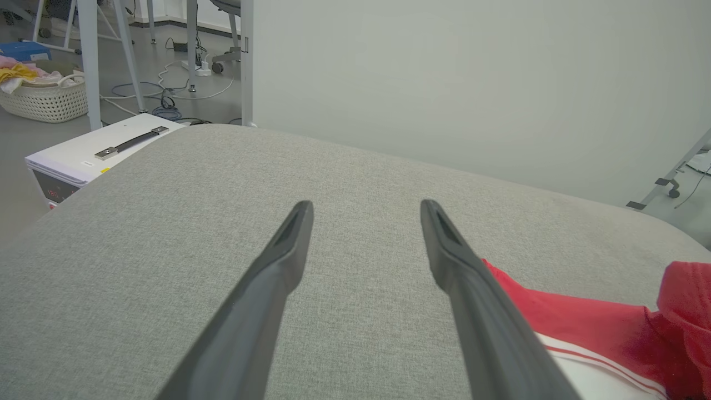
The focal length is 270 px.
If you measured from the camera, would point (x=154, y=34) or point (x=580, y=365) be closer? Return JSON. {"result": "point (x=580, y=365)"}
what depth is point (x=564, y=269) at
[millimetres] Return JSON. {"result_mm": 327}
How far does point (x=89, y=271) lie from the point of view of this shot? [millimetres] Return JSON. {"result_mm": 218}
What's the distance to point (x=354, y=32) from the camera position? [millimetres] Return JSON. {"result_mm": 598}
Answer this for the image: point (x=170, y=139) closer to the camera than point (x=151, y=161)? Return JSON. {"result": false}
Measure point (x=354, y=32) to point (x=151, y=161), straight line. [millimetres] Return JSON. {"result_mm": 478}
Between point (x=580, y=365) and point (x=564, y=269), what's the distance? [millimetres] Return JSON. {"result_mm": 127}
